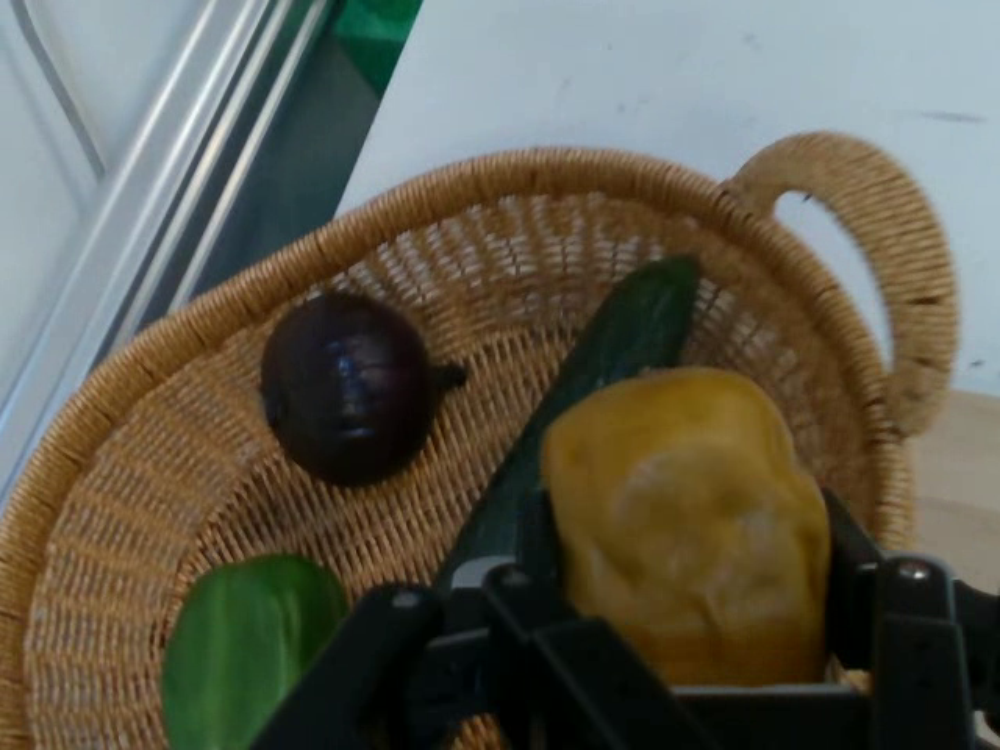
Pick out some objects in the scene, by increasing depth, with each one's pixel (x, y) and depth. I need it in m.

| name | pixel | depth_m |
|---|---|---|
| green bell pepper | [244, 635] | 0.346 |
| green cucumber | [644, 322] | 0.367 |
| brown wicker basket | [164, 469] | 0.433 |

